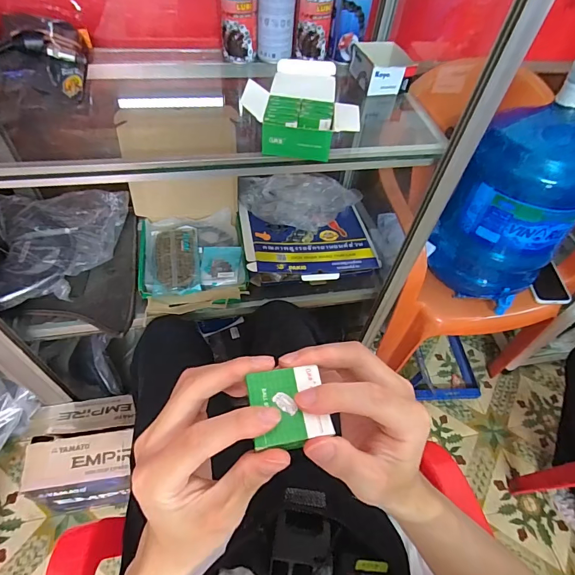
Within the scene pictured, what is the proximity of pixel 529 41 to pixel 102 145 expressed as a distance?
862 millimetres

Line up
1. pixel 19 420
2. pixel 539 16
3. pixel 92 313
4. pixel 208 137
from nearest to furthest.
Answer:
pixel 539 16 → pixel 92 313 → pixel 208 137 → pixel 19 420

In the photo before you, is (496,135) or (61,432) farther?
(61,432)

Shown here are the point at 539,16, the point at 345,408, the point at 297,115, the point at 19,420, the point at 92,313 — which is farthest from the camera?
the point at 19,420

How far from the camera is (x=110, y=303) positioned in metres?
0.764

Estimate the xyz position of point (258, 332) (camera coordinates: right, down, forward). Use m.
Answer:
(-0.056, 0.086, 0.720)

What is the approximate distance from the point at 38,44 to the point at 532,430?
1471 mm

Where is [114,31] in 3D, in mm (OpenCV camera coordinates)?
(-559, -825, 1218)

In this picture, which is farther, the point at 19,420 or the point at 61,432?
the point at 19,420

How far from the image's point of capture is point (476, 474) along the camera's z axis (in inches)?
41.10

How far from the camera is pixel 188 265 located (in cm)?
83.2

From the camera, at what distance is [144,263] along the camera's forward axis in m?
0.836

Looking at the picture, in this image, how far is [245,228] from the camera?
0.869 meters

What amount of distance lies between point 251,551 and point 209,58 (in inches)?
30.65

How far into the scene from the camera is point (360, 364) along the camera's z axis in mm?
243

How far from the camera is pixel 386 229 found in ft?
3.236

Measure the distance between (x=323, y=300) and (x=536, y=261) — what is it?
1.492ft

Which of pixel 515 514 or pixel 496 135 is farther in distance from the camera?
pixel 515 514

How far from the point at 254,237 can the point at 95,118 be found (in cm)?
45.6

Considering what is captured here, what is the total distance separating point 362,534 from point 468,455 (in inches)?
32.74

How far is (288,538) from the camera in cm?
37.5

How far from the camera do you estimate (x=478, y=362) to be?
1250 mm

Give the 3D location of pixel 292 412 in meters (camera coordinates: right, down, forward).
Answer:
(0.003, 0.073, 0.220)
